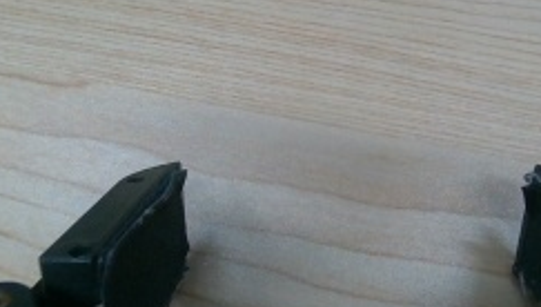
(1) Estimate the distance from the camera to the spot at [522, 212]. Measure in mm.
Solution: 107 mm
(2) Looking at this photo, what's the depth of the spot at [283, 90]? Measure in mm.
Solution: 129 mm
(3) Which of these is closer to the viewer: the spot at [183, 94] or the spot at [310, 243]?
Solution: the spot at [310, 243]
